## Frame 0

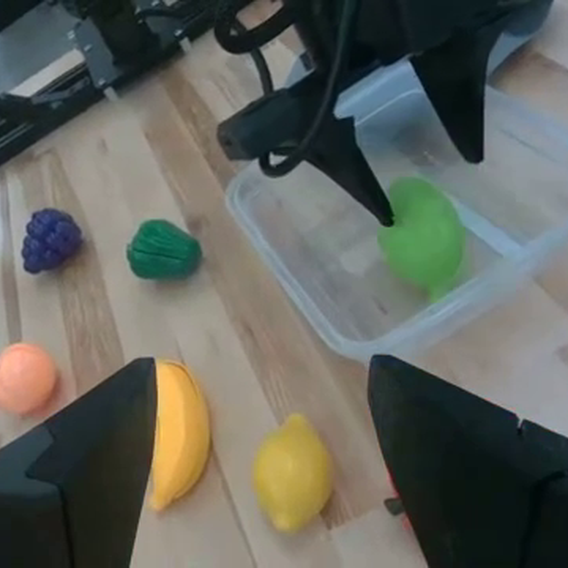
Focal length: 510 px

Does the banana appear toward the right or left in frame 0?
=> left
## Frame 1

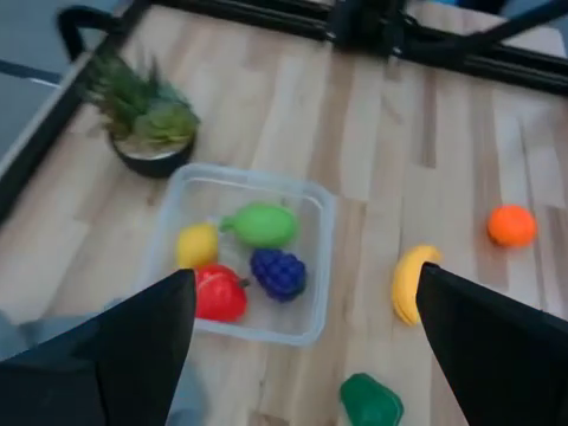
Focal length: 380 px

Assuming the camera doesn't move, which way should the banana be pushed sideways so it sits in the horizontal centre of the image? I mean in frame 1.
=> left
